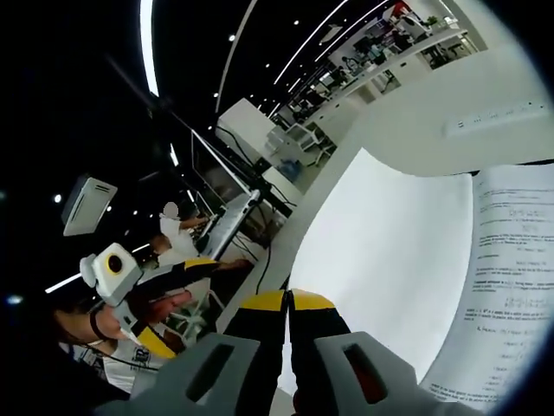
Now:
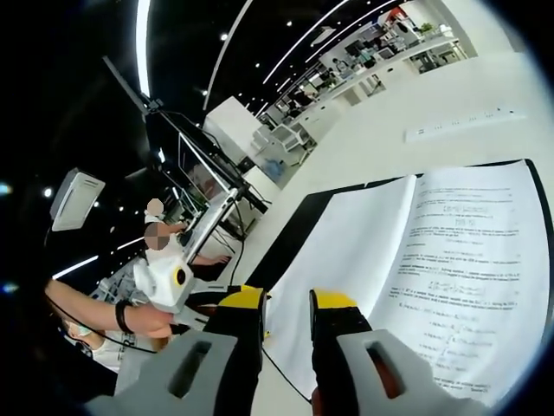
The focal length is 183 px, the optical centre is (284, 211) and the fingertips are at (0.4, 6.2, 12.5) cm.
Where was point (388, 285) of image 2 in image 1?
[463, 306]
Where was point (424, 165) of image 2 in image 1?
[470, 162]
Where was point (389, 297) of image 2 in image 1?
[465, 320]
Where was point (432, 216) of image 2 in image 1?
[500, 221]
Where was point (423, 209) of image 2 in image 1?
[489, 213]
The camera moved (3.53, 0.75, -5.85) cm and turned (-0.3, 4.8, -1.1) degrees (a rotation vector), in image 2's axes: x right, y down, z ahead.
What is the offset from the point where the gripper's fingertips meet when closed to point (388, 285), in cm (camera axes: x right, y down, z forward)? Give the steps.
Same point in image 1: (463, 306)
Lens distortion: too large to triangulate
Estimated depth ≈ 14.7 cm
Right of the camera ≈ 10.1 cm
Down from the camera ≈ 7.2 cm
From the fingertips = (right, down, depth) − fingertips = (10.1, 7.2, 14.7) − (0.4, 6.2, 12.5) = (9.7, 1.0, 2.2) cm
Would the fingertips close on that exact spot? no
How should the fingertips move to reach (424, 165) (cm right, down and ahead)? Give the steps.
Same point in image 1: (470, 162)
Lens distortion: too large to triangulate
Estimated depth ≈ 21.7 cm
Right of the camera ≈ 21.9 cm
Down from the camera ≈ -7.3 cm
From the fingertips = (right, down, depth) − fingertips = (21.9, -7.3, 21.7) − (0.4, 6.2, 12.5) = (21.5, -13.5, 9.2) cm
Would the fingertips close on that exact spot? no
